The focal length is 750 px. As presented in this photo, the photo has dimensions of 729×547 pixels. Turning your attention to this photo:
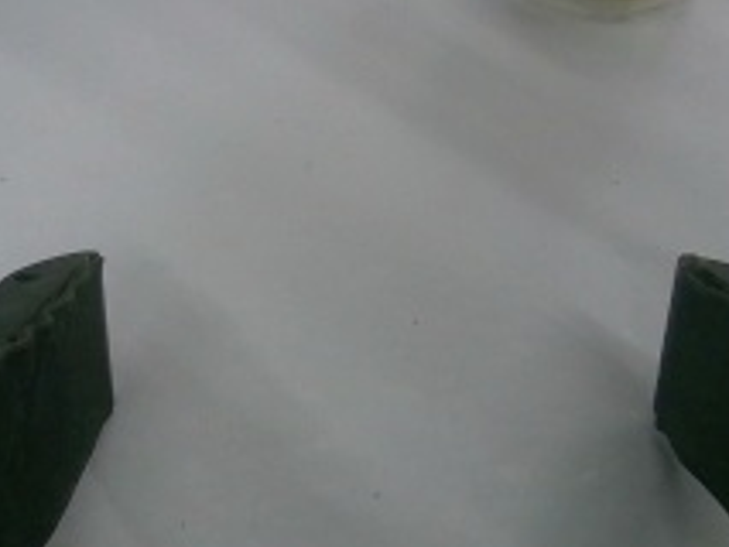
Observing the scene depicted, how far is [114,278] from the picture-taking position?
0.109 metres

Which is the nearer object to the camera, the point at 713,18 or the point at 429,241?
the point at 429,241

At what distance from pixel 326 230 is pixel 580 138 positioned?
0.046 meters

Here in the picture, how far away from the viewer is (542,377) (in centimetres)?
10.9

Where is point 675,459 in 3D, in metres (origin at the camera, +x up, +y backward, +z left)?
(-0.025, -0.106, -0.042)

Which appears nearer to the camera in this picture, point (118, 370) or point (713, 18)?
point (118, 370)

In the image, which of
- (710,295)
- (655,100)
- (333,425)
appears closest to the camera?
(710,295)

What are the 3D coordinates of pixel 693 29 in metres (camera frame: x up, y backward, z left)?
(0.045, -0.139, -0.060)

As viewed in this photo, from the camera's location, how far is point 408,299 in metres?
0.112

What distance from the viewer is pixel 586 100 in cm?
13.0

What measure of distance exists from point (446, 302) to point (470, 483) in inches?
1.02

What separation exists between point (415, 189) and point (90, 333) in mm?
58

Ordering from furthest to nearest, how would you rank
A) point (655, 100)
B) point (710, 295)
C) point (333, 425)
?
point (655, 100) > point (333, 425) > point (710, 295)

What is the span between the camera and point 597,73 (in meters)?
0.133

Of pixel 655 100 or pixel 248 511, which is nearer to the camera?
pixel 248 511

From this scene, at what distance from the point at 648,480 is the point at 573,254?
34 millimetres

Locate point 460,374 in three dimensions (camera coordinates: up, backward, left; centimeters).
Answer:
(-1.4, -10.8, -1.3)

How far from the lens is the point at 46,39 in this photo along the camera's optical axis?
0.127 meters

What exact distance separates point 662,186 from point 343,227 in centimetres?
5.3

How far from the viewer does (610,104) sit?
5.13 inches

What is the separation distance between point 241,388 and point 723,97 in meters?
0.097

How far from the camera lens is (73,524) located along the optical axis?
95 millimetres

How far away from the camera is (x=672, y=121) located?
0.130 metres
